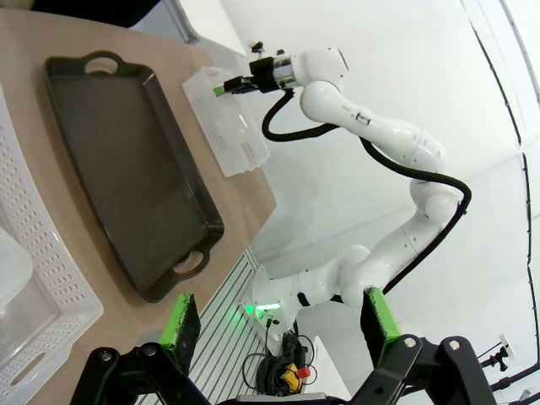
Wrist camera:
> If I'm looking through this camera, how far away is the tray at [127, 161]? [m]
0.466 m
> Quick check: how far is the tray at [127, 161] from pixel [331, 147]? [m]
1.390 m
> Give the depth of pixel [331, 147] relative to the camera. [m]
1.700 m
> Depth estimate for pixel [308, 84], please. [m]
0.692 m
> What's the as-the-crow-flies distance from pixel [486, 256] to pixel [339, 262]? [m]
1.367 m
> Please report the distance between the lens and pixel [158, 327]. [m]
0.407 m
